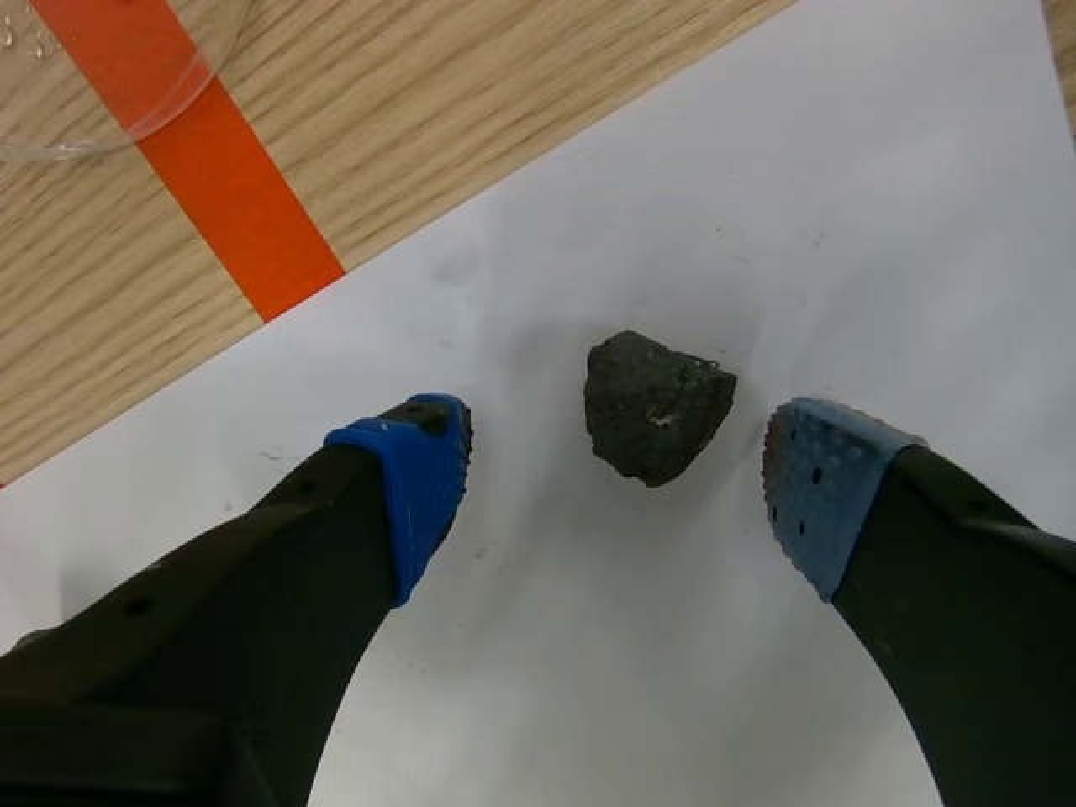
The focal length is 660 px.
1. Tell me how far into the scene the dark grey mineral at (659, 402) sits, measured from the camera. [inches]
4.1 inches
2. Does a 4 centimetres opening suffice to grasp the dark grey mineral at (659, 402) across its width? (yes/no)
Yes
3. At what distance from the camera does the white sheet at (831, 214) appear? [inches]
4.2 inches
